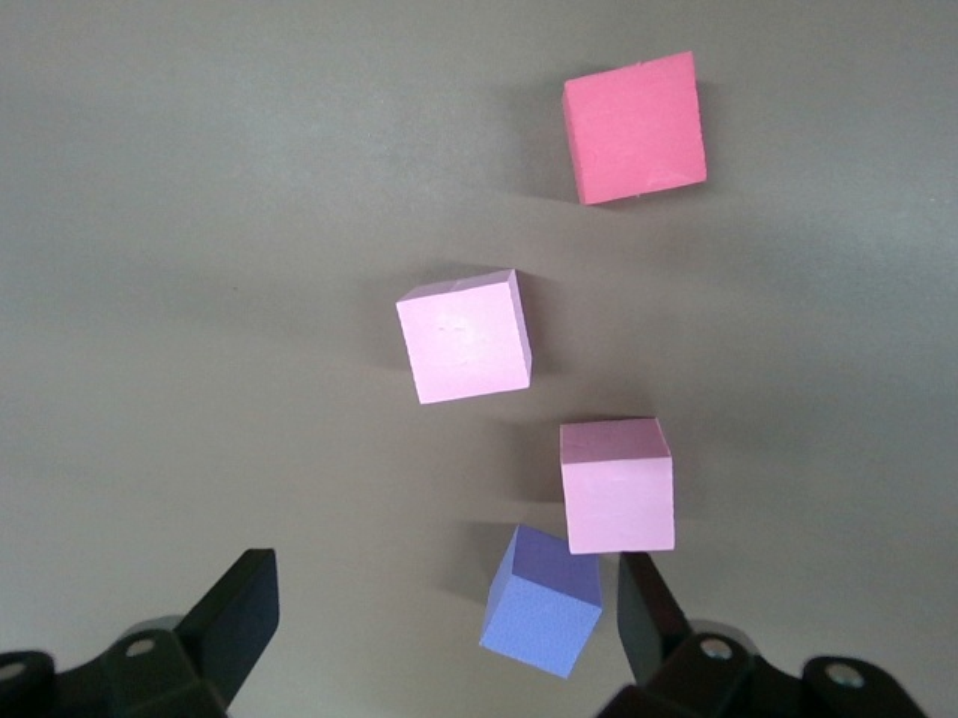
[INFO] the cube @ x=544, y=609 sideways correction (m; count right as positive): 0.05
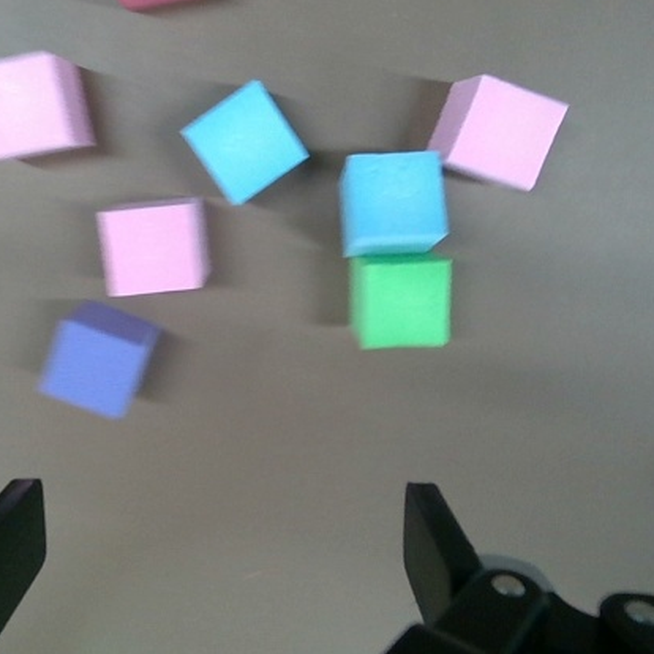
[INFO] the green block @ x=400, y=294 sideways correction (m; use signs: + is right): 0.11
